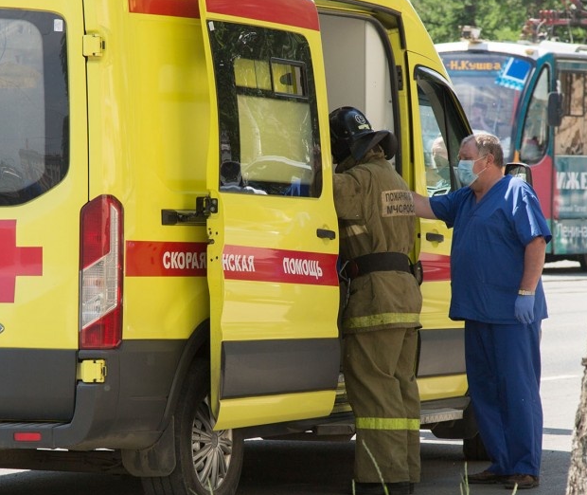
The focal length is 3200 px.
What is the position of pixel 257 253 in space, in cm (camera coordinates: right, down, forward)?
(-16, 3, 1375)

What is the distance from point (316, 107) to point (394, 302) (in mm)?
1172

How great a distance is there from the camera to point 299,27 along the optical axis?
14639 mm

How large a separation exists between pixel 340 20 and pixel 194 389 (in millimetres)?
3817

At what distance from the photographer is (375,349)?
50.8 ft

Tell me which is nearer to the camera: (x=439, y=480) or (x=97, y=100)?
(x=97, y=100)

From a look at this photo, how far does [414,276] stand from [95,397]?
4001mm

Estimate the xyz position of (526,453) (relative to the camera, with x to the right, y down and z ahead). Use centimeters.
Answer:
(118, 104, 1625)

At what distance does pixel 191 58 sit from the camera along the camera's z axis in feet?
45.0

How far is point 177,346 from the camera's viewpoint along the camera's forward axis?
13.3 m

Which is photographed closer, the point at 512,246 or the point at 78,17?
the point at 78,17

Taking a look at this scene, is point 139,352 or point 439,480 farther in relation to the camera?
point 439,480

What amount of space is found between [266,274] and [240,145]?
57 cm

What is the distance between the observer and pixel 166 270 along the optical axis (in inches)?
520

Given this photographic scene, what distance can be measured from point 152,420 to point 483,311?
141 inches

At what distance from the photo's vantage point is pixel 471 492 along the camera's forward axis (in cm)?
1587

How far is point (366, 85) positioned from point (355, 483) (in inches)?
89.0

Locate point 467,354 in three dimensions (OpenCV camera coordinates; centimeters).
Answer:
(90, 55, 1665)

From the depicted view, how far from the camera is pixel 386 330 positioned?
15491mm

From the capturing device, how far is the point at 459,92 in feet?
162

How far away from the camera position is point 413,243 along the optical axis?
53.2ft
